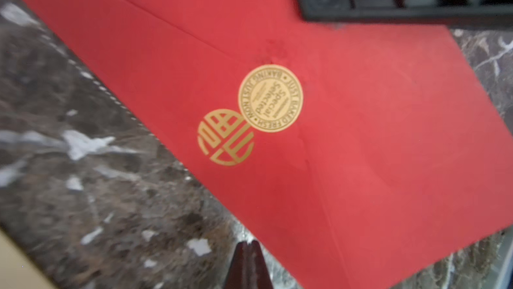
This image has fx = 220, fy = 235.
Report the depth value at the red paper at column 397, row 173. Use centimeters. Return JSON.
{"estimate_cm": 10}
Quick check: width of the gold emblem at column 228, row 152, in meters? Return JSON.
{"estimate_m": 0.03}
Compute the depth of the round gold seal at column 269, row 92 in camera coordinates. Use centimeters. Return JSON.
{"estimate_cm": 9}
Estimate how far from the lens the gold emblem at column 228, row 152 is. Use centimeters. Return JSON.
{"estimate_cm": 10}
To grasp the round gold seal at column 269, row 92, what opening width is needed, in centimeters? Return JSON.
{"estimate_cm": 3}
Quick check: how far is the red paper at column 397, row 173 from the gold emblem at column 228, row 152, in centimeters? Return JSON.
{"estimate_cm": 8}
